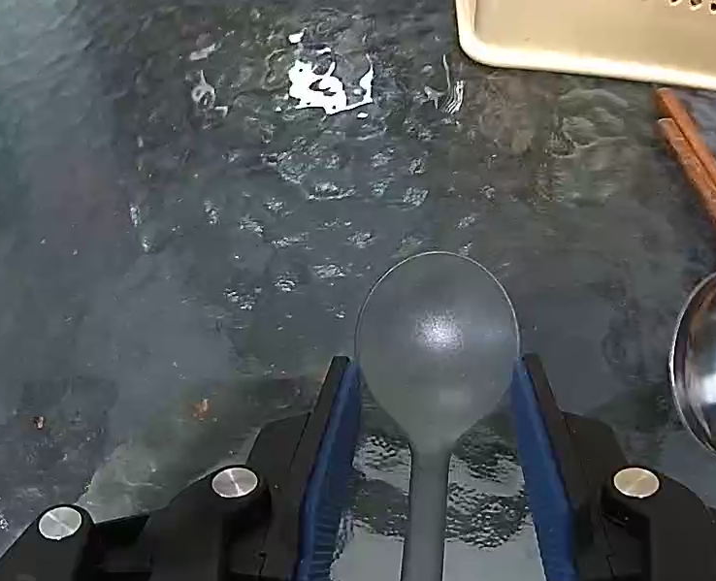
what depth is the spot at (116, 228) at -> 167 millimetres
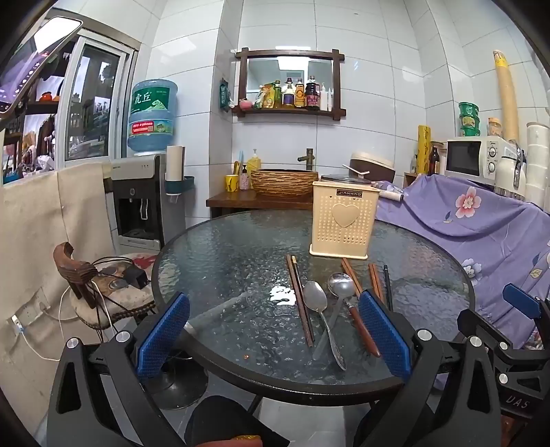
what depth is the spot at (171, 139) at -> 968 millimetres
